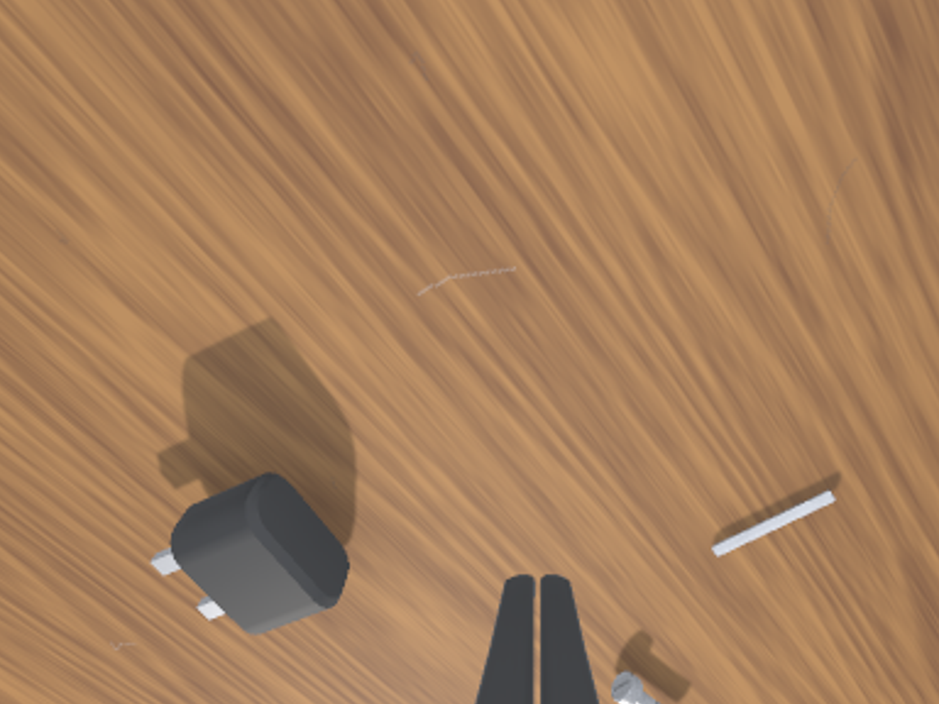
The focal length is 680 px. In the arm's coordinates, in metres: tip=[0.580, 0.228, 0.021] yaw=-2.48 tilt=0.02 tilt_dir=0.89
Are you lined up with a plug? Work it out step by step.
Plug: at (257, 556)
Where the gripper would land: (544, 340)
Gap right in the image ≈ -0.081 m
Gap up in the image ≈ -0.057 m
Image right, in the arm's axes = (cos(yaw), sin(yaw)) = (cos(-2.48), sin(-2.48)) = (-0.789, -0.614)
Image up, in the arm's axes = (-sin(yaw), cos(yaw)) = (0.614, -0.789)
Move = gap right × image right + gap up × image up = -0.081 × (-0.789, -0.614) + (-0.057) × (0.614, -0.789) = (0.029, 0.095) m
Goal = tip + move = (0.580, 0.228) + (0.029, 0.095) = (0.609, 0.323) m
Distance to move = √(0.029² + 0.095²) = 0.099 m
Lined up (within 0.02 m)? 0.099 ≥ 0.02, so no
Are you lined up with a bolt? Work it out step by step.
Bolt: at (632, 693)
Where the gripper would land: (544, 340)
Gap right in the image ≈ 0.034 m
Gap up in the image ≈ -0.138 m
Image right, in the arm's axes = (cos(yaw), sin(yaw)) = (cos(-2.48), sin(-2.48)) = (-0.789, -0.614)
Image up, in the arm's axes = (-sin(yaw), cos(yaw)) = (0.614, -0.789)
Move = gap right × image right + gap up × image up = 0.034 × (-0.789, -0.614) + (-0.138) × (0.614, -0.789) = (-0.112, 0.088) m
Goal = tip + move = (0.580, 0.228) + (-0.112, 0.088) = (0.468, 0.316) m
Distance to move = √((-0.112)² + 0.088²) = 0.142 m
Lined up (within 0.02 m)? 0.142 ≥ 0.02, so no
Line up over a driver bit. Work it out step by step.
Driver bit: at (773, 524)
Where the gripper would land: (544, 340)
Gap right in the image ≈ 0.074 m
Gap up in the image ≈ -0.063 m
Image right, in the arm's axes = (cos(yaw), sin(yaw)) = (cos(-2.48), sin(-2.48)) = (-0.789, -0.614)
Image up, in the arm's axes = (-sin(yaw), cos(yaw)) = (0.614, -0.789)
Move = gap right × image right + gap up × image up = 0.074 × (-0.789, -0.614) + (-0.063) × (0.614, -0.789) = (-0.097, 0.004) m
Goal = tip + move = (0.580, 0.228) + (-0.097, 0.004) = (0.483, 0.232) m
Distance to move = √((-0.097)² + 0.004²) = 0.097 m
Already lined up (within 0.02 m)? 0.097 ≥ 0.02, so no
